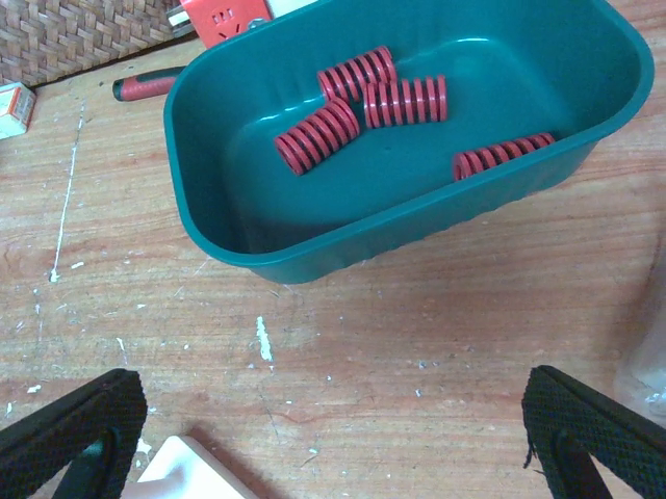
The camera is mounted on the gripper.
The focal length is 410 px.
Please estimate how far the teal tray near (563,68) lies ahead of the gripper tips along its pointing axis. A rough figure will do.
0.20m.
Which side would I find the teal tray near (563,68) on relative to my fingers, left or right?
Right.
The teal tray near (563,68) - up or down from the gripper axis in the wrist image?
Up.
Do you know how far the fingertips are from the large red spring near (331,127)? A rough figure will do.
0.20m.
